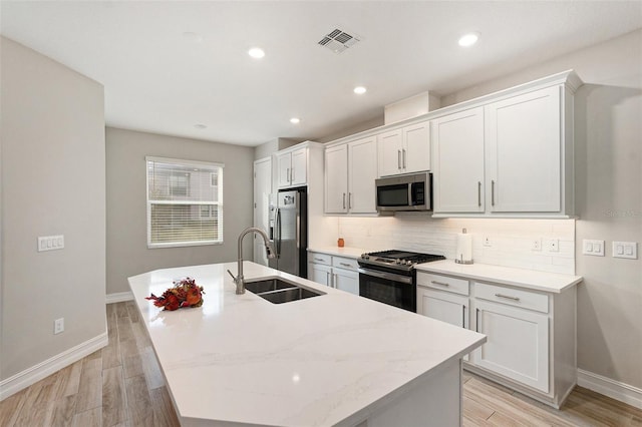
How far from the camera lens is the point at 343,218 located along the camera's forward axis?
4.70 m

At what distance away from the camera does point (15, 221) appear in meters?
2.45

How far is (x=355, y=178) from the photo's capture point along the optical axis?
13.0 feet

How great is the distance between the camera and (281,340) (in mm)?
1223

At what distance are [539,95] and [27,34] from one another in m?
3.89

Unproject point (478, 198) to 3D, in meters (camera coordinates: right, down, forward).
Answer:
(1.40, -0.13, 2.72)

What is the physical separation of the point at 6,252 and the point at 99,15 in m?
1.92

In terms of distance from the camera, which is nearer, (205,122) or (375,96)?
(375,96)

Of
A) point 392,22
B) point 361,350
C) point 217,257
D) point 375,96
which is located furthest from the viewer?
point 217,257

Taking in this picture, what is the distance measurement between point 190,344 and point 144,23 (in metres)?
2.16

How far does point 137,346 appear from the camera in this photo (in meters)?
3.21

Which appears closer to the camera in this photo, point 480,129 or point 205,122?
point 480,129

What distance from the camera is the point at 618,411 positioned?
2139mm

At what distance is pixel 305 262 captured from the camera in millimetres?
4402

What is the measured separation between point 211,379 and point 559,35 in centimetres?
305

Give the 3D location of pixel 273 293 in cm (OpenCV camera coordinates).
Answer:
(-33, 55, 210)

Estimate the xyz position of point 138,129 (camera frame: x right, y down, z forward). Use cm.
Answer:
(-282, -130, 476)

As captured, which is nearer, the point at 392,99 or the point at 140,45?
the point at 140,45

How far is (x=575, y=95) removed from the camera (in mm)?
2469

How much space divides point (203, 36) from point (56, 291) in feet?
8.40

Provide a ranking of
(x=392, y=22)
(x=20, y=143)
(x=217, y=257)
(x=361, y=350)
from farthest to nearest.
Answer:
(x=217, y=257)
(x=20, y=143)
(x=392, y=22)
(x=361, y=350)

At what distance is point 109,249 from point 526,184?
5318 millimetres

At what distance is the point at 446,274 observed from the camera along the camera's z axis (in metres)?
2.69
